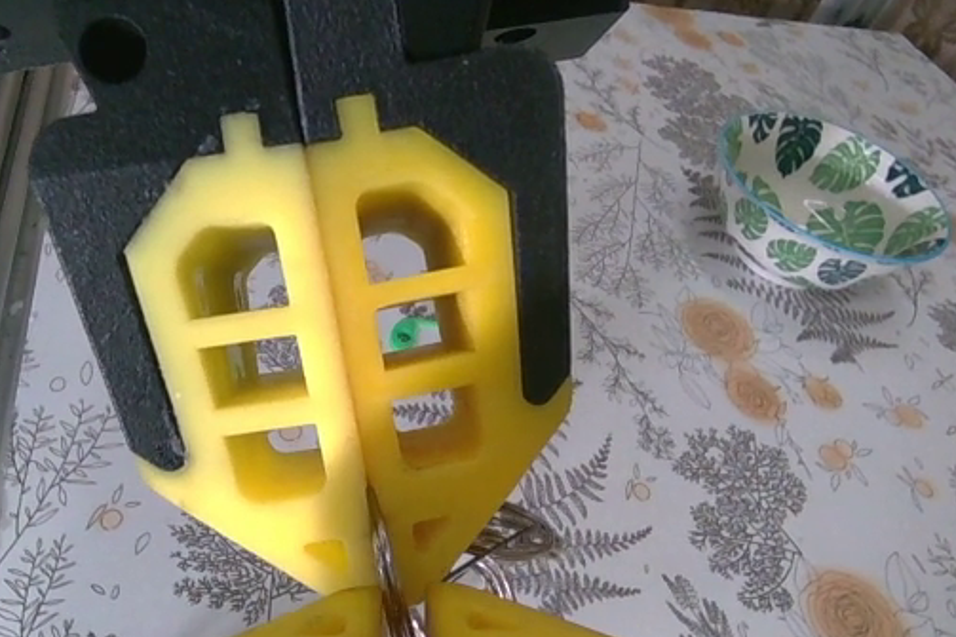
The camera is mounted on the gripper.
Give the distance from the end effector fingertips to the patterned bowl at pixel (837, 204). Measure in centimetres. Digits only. 43.4
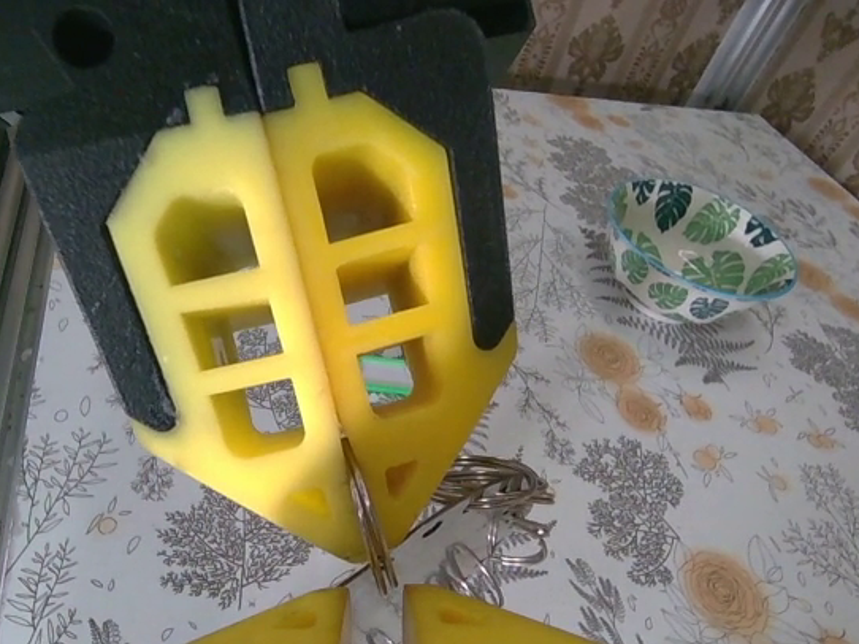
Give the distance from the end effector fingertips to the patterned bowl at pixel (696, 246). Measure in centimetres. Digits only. 43.4
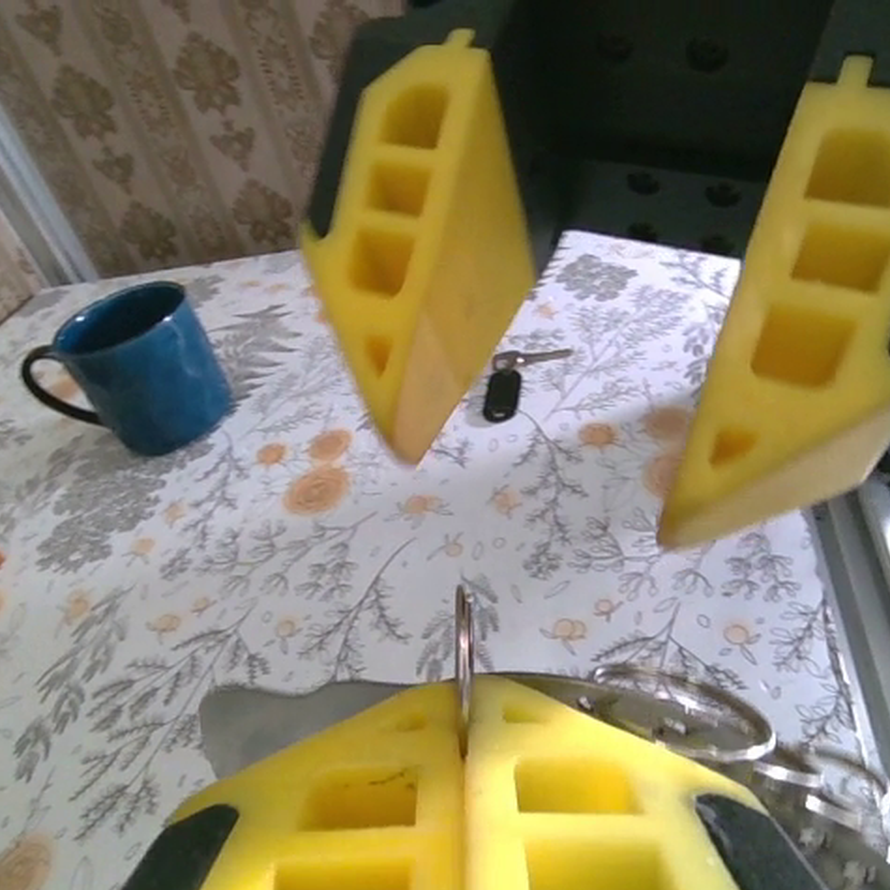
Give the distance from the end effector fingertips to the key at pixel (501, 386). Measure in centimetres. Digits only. 36.9
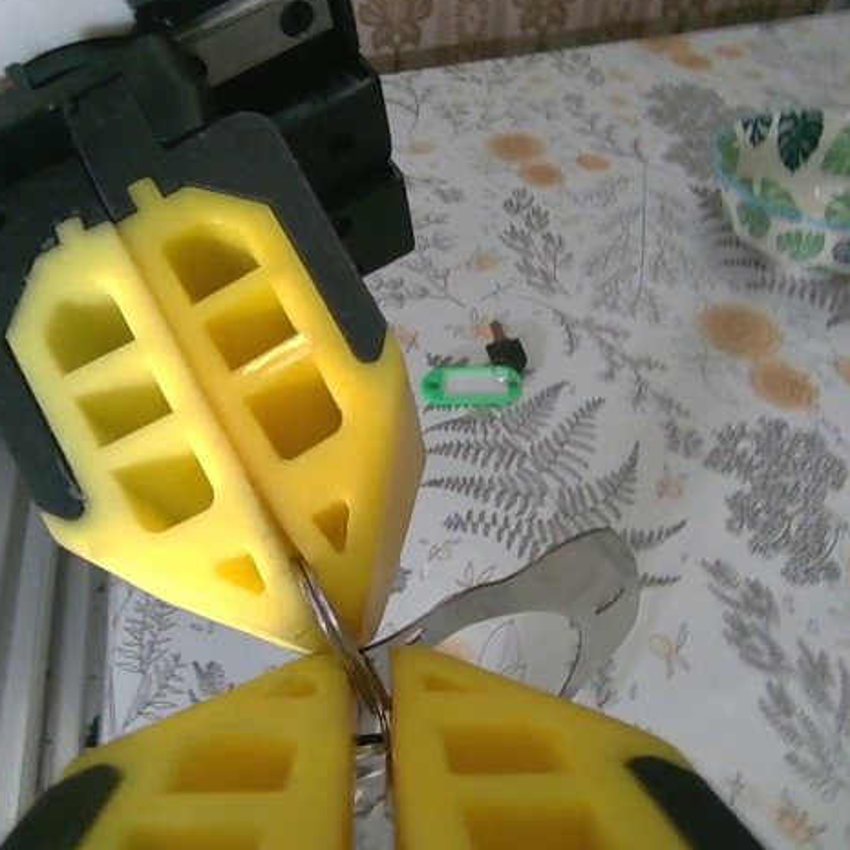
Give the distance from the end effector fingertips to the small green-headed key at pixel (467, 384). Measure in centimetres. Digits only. 26.4
